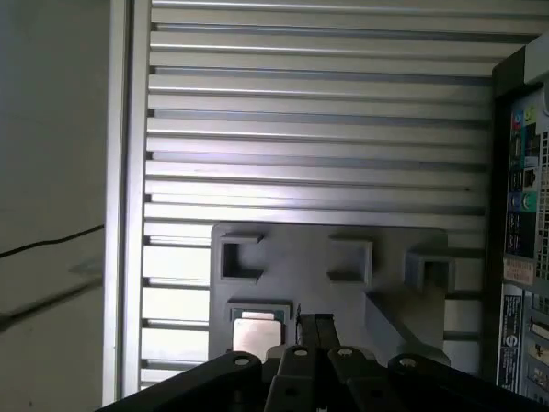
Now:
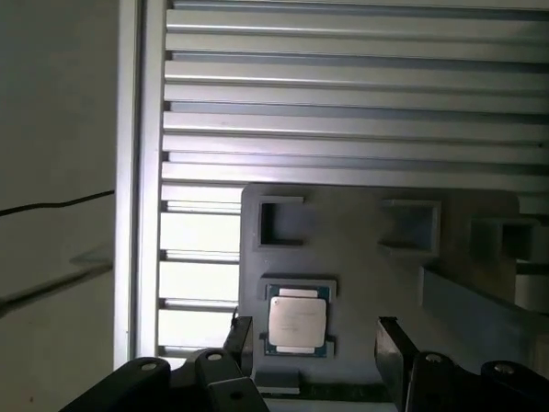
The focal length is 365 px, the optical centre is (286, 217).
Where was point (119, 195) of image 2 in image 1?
[108, 231]
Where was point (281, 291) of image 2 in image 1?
[244, 314]
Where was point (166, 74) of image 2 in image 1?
[149, 129]
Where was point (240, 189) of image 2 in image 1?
[210, 227]
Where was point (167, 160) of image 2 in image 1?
[150, 201]
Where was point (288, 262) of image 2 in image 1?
[251, 289]
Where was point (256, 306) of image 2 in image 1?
[222, 326]
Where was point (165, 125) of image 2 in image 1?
[148, 172]
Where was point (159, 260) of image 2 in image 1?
[142, 286]
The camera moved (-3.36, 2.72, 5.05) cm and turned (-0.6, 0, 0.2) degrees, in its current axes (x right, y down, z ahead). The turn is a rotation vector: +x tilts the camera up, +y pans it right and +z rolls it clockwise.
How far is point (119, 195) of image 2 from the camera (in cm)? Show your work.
Match in image 1: (108, 231)
Lens distortion: small
Without the rotation = (108, 231) rotated by (0.6, 0, -0.2) degrees = (108, 228)
Parallax in y = 228 − 195 = 33 px
Pixels from centre = 228 − 217 = 11 px
Depth = (focal length × move down − pixels from centre × move ahead) / parallax = (365 × 2.72 − 11 × 5.05) / 33 = (992.8 − 55.55) / 33 = 937.25 / 33 = 28.4 cm
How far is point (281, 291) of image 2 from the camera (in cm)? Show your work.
Match in image 1: (244, 314)
Lens distortion: small
Without the rotation = (244, 314) rotated by (0.6, 0, -0.2) degrees = (244, 310)
Parallax in x = 244 − 281 = -37 px
Pixels from centre = 244 − 286 = -42 px
Depth = (focal length × move right − pixels from centre × move ahead) / parallax = (365 × (-3.36) − (-42) × 5.05) / (-37) = (-1226.4 − (-212.1)) / (-37) = -1014.3 / (-37) = 27.4 cm
